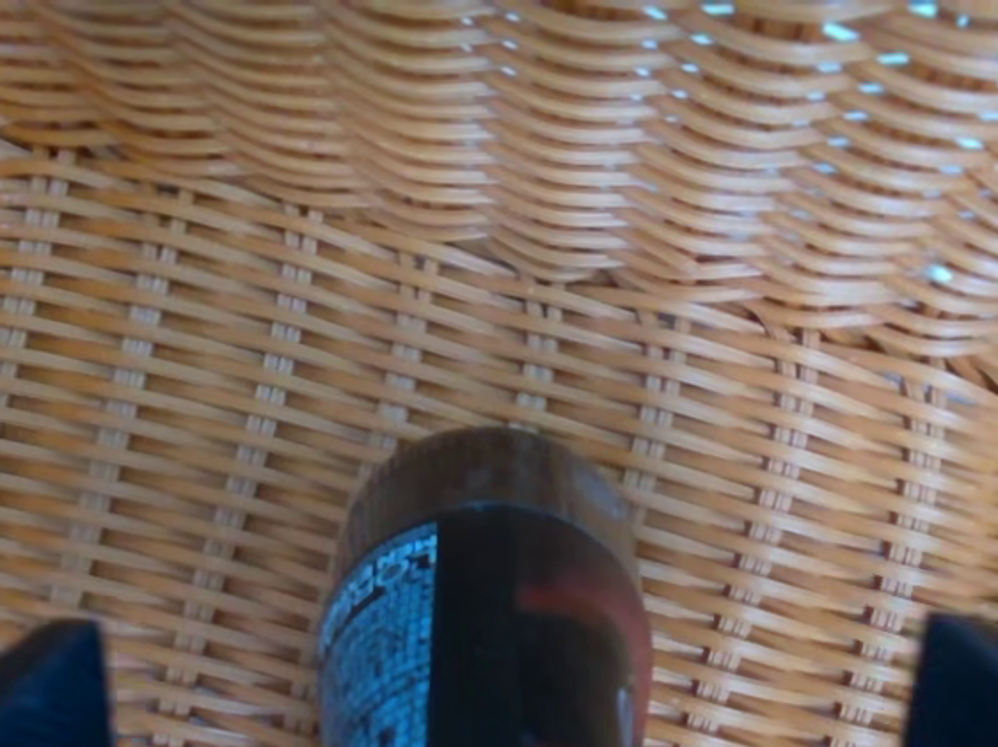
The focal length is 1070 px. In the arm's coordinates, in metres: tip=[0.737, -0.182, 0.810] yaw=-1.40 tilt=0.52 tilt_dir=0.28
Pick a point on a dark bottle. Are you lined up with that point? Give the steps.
Dark bottle: at (524, 598)
Spot straight below the gripper: (525, 707)
Error right in the picture ≈ 0.000 m
Error up in the picture ≈ 0.011 m
Picture right, in the arm's axes = (cos(yaw), sin(yaw)) = (cos(-1.40), sin(-1.40)) = (0.170, -0.985)
Picture up, in the arm's axes = (-sin(yaw), cos(yaw)) = (0.985, 0.170)
Move = error right × picture right + error up × picture up = 0.000 × (0.170, -0.985) + 0.011 × (0.985, 0.170) = (0.011, 0.002) m
Target = tip + move = (0.737, -0.182) + (0.011, 0.002) = (0.748, -0.180) m
Length of the move = √(0.011² + 0.002²) = 0.011 m
Lined up (within 0.02 m)? 0.011 < 0.02, so yes
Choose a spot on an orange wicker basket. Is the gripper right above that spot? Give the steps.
Orange wicker basket: at (251, 243)
Spot straight below the gripper: (525, 707)
Error right in the picture ≈ -0.051 m
Error up in the picture ≈ 0.075 m
Picture right, in the arm's axes = (cos(yaw), sin(yaw)) = (cos(-1.40), sin(-1.40)) = (0.170, -0.985)
Picture up, in the arm's axes = (-sin(yaw), cos(yaw)) = (0.985, 0.170)
Move = error right × picture right + error up × picture up = -0.051 × (0.170, -0.985) + 0.075 × (0.985, 0.170) = (0.065, 0.063) m
Target = tip + move = (0.737, -0.182) + (0.065, 0.063) = (0.802, -0.119) m
Length of the move = √(0.065² + 0.063²) = 0.091 m
Lined up (within 0.02 m)? 0.091 ≥ 0.02, so no
